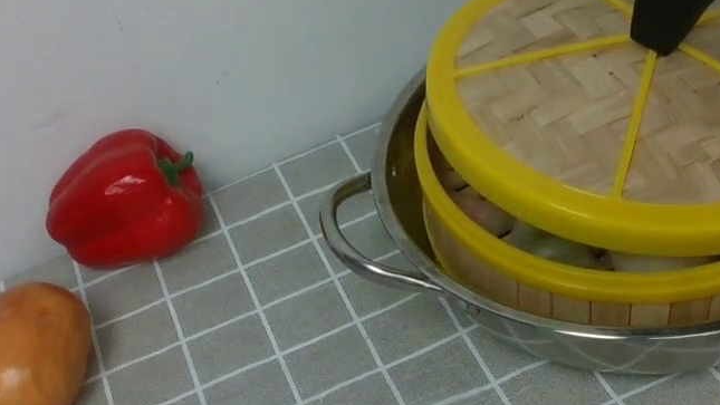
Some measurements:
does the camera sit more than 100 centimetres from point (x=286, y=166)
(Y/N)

N

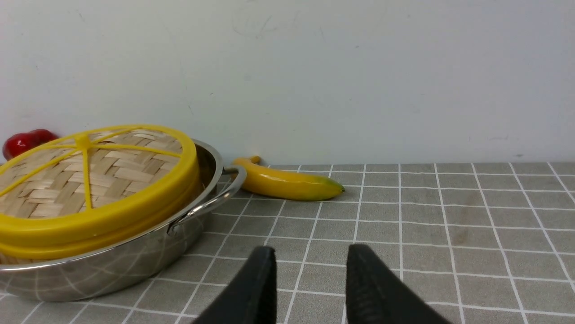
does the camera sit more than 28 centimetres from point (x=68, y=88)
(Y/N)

Y

